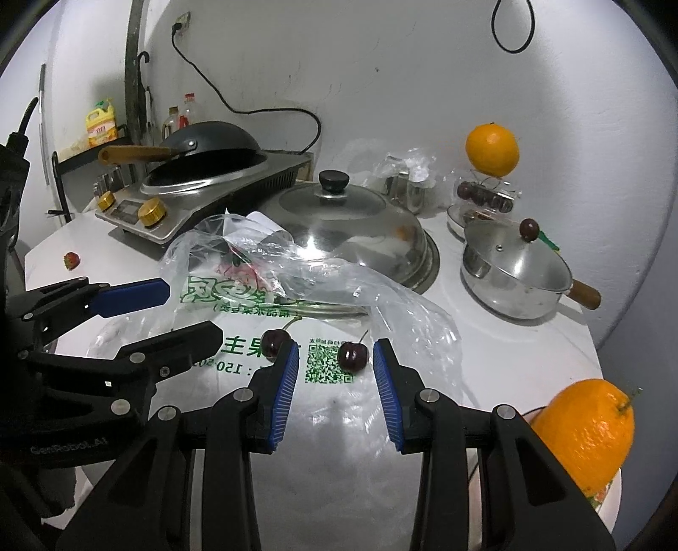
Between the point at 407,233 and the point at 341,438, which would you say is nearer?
the point at 341,438

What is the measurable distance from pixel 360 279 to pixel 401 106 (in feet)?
1.531

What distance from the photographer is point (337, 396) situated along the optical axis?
0.196 meters

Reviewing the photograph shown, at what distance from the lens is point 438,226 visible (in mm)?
465

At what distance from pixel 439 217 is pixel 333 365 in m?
0.409

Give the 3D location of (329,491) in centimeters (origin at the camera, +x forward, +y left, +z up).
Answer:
(13.3, 0.4, -14.3)

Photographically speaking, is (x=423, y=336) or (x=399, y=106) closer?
(x=423, y=336)

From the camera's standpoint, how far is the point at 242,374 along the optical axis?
0.676ft

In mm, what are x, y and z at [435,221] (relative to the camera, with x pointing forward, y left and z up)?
(484, -200, 112)

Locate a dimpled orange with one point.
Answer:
[587, 428]

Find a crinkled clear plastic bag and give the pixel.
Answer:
(382, 293)

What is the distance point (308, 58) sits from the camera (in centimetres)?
46.6

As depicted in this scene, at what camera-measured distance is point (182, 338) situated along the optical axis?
102mm

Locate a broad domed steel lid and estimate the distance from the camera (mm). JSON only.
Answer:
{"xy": [352, 229], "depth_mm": 311}

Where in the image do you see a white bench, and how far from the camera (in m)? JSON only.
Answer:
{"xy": [530, 339], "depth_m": 0.242}

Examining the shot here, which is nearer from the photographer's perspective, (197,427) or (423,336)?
(197,427)

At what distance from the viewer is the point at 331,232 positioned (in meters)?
0.306

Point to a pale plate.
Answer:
[612, 505]

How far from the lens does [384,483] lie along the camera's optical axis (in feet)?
0.447

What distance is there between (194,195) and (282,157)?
0.845ft

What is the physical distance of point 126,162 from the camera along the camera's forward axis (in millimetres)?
266

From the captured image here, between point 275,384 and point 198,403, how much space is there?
145 mm

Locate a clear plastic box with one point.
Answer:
[487, 193]
